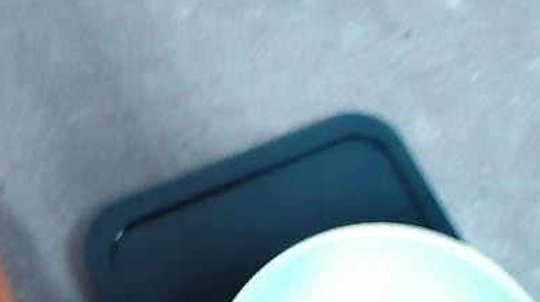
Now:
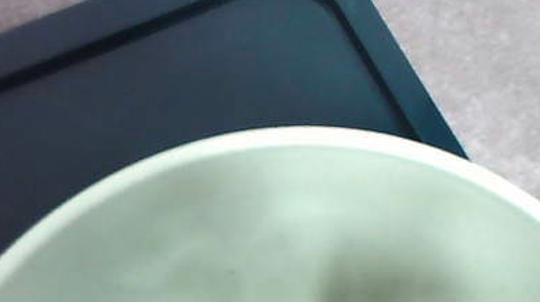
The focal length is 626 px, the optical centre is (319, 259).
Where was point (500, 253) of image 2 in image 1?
[473, 289]
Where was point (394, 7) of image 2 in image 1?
[422, 152]
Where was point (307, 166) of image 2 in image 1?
[380, 243]
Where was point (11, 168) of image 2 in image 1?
[211, 238]
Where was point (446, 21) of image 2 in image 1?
[452, 160]
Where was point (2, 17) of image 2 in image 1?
[204, 154]
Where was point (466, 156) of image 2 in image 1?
[462, 240]
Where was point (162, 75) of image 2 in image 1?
[291, 189]
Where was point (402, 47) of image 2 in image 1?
[426, 175]
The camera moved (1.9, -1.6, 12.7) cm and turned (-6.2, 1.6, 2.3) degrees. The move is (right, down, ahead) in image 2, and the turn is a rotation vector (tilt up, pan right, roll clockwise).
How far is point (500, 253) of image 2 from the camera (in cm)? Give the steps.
In image 1: (473, 289)
Lens distortion: small
Corrected for the turn = (473, 289) rotated by (6.2, -1.6, -2.3) degrees = (454, 215)
Parallax in x = 454 - 500 = -46 px
Pixels from centre = 454 - 319 = 135 px
Depth = (focal length * move right - pixels from centre * move ahead) / parallax = (626 * 1.9 - 135 * 12.7) / (-46) = (1189.4 - 1714.5) / (-46) = -525.1 / (-46) = 11.4 cm
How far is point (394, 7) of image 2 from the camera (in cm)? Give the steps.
In image 1: (422, 152)
Lens distortion: small
Corrected for the turn = (422, 152) rotated by (6.2, -1.6, -2.3) degrees = (401, 77)
Parallax in y = 77 - 7 = 70 px
Pixels from centre = 77 - 259 = -182 px
Depth = (focal length * move down - pixels from centre * move ahead) / parallax = (626 * (-1.6) - (-182) * 12.7) / 70 = (-1001.6 - (-2311.4)) / 70 = 1309.8 / 70 = 18.7 cm
